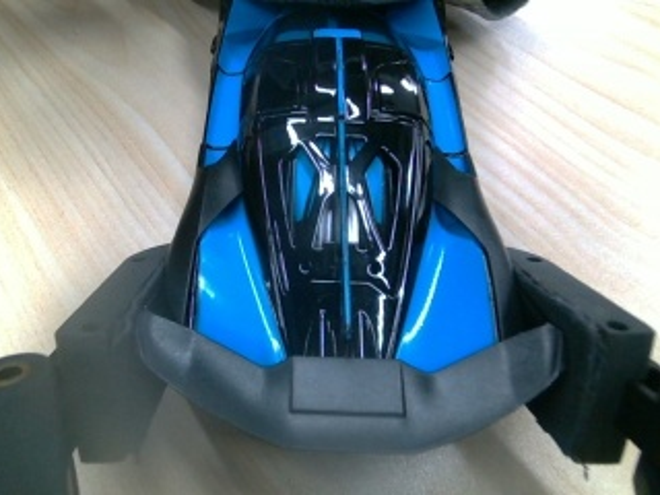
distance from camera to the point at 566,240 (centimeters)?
12.4 centimeters.
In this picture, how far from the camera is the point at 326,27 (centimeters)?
9.5 centimeters.
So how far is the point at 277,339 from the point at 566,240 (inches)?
3.6 inches.
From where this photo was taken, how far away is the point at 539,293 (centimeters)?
7.6 centimeters.
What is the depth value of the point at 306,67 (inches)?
3.4 inches.
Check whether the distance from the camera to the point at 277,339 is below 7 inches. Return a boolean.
True
